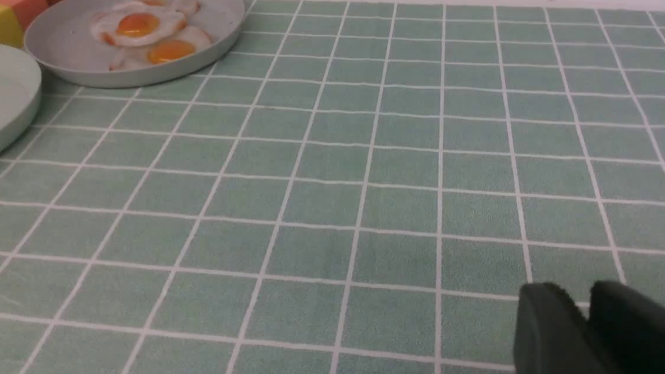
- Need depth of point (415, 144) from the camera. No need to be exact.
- 0.37 metres
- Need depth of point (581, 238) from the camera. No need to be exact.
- 0.30 metres
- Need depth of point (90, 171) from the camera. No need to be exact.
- 0.37 metres
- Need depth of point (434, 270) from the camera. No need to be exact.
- 0.29 metres
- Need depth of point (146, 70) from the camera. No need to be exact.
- 0.44 metres
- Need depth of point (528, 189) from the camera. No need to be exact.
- 0.33 metres
